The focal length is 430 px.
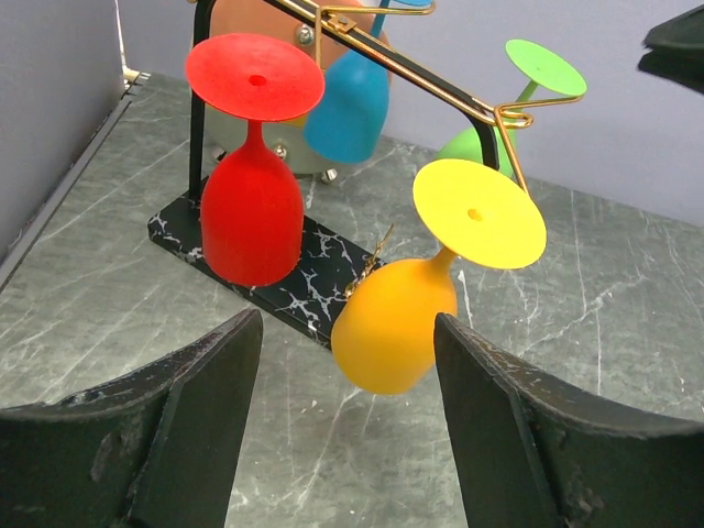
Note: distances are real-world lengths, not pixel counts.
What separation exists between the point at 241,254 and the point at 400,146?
493 millimetres

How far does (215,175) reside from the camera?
0.30m

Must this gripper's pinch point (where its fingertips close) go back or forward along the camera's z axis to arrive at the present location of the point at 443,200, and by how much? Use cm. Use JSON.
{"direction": "forward", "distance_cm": 7.2}

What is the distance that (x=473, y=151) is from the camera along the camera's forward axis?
1.315ft

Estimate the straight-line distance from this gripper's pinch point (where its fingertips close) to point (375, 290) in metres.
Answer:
0.13

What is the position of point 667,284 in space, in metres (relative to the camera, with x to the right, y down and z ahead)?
(0.540, 0.030, 0.728)

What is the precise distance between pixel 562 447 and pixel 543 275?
643 millimetres

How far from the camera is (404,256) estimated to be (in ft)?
1.92

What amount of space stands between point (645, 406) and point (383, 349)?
46.0 centimetres

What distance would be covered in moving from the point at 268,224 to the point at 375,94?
0.19 meters

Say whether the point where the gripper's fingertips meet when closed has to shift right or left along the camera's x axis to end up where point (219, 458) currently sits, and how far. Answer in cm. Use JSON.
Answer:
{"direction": "left", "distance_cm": 3.4}

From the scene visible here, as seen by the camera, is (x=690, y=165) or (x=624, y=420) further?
(x=690, y=165)

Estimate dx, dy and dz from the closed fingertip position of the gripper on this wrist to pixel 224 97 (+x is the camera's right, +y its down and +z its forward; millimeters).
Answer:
(-67, -107, 73)

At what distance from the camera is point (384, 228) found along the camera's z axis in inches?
24.03

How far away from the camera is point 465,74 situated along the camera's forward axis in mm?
667

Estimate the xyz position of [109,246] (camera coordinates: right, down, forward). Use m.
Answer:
(-0.264, -0.022, 0.466)

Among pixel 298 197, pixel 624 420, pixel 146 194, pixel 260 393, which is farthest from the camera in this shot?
pixel 146 194

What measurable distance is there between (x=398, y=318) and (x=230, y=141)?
38.7 cm

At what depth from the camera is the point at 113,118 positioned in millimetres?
597

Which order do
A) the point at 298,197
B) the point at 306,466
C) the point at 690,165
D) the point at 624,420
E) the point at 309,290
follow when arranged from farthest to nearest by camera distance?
the point at 690,165 → the point at 309,290 → the point at 306,466 → the point at 298,197 → the point at 624,420

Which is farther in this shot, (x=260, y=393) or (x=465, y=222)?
(x=260, y=393)

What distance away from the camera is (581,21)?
1.966 feet

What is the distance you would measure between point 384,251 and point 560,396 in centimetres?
50.5

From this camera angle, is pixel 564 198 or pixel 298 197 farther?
pixel 564 198

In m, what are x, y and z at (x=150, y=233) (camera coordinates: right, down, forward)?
(-0.224, -0.037, 0.478)

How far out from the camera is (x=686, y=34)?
1.012ft

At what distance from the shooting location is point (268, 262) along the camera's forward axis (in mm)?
344
